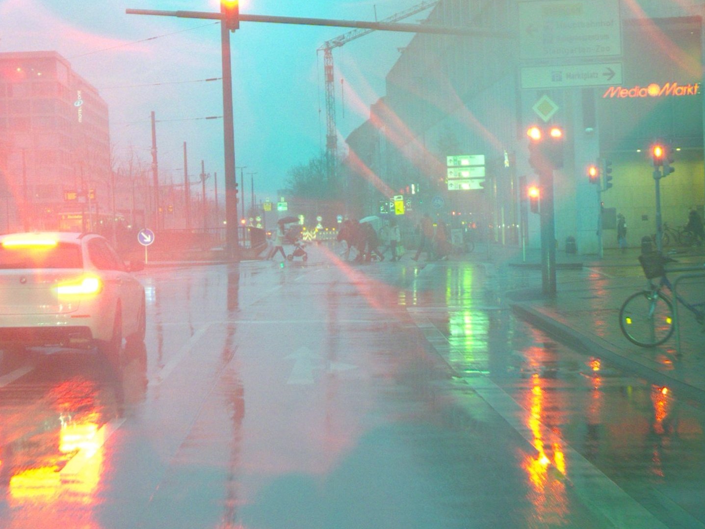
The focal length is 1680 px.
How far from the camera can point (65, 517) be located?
18.2 meters

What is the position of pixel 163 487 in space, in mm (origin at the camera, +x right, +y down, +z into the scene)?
(-2051, 2405, 18231)

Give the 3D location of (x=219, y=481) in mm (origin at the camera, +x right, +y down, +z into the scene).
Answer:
(-1457, 2346, 18335)

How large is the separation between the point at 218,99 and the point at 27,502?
44.5 m

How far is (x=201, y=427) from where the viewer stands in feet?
60.7

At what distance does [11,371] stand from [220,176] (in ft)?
145

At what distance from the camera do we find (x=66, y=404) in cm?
1830

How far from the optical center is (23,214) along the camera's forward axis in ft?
60.2

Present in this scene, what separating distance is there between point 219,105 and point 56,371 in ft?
144

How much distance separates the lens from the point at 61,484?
18283 millimetres

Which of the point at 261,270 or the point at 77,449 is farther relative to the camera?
the point at 261,270

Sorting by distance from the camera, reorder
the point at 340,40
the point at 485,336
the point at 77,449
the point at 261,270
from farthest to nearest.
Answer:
the point at 485,336 > the point at 261,270 > the point at 340,40 > the point at 77,449

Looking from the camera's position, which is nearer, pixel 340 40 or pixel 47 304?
pixel 47 304

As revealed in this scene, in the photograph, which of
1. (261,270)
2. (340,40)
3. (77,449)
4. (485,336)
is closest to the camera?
(77,449)

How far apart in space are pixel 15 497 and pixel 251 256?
44218 millimetres

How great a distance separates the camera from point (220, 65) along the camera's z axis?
61854 millimetres

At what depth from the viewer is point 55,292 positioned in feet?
60.1

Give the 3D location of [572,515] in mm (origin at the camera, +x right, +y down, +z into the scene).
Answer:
(4321, 4916, 33109)

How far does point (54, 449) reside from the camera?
18.2 m

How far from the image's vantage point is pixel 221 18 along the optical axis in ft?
108

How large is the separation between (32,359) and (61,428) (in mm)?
809

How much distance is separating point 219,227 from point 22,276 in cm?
4398
